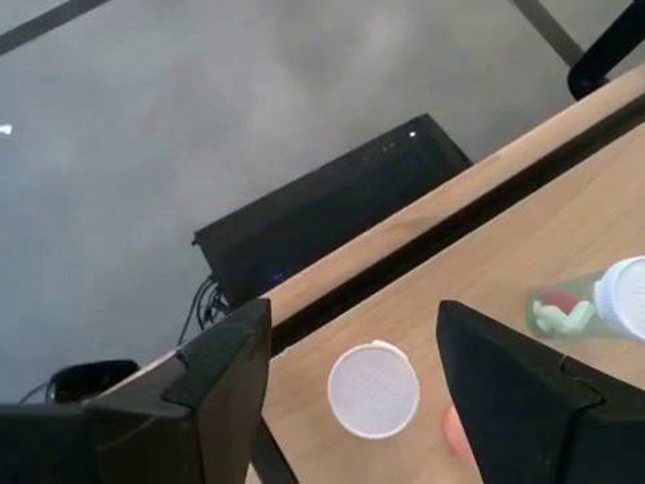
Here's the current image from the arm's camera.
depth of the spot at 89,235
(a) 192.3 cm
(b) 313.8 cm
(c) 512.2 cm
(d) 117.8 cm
d

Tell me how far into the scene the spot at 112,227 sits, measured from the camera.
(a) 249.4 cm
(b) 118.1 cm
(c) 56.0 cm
b

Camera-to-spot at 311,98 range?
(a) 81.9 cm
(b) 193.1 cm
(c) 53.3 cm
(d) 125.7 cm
d

